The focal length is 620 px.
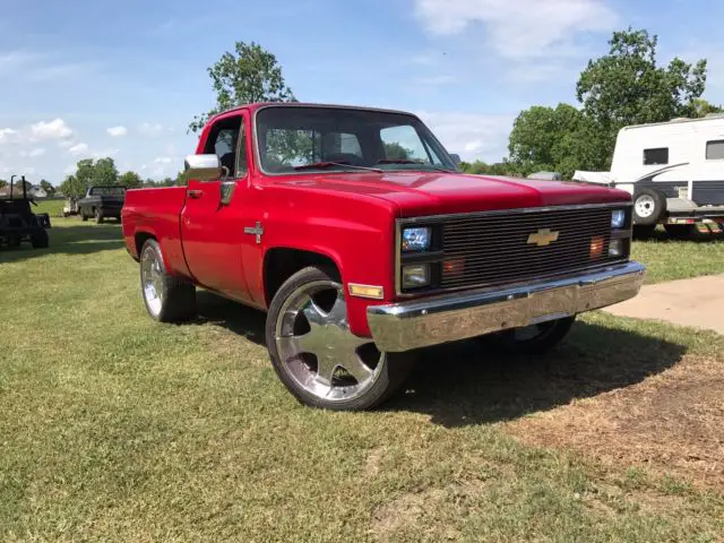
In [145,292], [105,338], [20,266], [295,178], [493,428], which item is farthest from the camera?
[20,266]

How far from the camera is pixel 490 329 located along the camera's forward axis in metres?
3.22

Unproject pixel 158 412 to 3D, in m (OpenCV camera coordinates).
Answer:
(-1.20, 0.83, 3.68)

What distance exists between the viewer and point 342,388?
3686 millimetres

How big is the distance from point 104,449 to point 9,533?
0.72 meters

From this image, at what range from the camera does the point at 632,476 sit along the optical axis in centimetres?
275

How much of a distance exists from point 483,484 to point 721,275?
6762mm

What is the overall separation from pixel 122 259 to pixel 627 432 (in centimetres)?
1079

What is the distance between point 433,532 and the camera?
240 centimetres

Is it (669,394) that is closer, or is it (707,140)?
(669,394)

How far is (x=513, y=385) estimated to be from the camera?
158 inches

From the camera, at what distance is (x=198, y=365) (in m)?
4.61

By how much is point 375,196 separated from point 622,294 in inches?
73.3

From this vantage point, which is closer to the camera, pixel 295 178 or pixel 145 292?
pixel 295 178

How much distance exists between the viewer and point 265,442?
10.5 feet

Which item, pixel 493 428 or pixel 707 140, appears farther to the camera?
pixel 707 140

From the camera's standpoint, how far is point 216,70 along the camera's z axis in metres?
28.9

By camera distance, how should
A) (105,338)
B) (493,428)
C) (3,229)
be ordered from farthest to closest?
(3,229)
(105,338)
(493,428)

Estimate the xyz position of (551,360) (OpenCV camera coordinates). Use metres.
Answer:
(1.39, 0.65, 4.57)

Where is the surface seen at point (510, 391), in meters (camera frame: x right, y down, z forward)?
(0.93, 0.76, 3.89)

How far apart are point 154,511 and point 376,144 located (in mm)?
3069

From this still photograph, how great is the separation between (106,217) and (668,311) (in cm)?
2484

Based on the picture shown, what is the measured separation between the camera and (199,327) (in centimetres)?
585
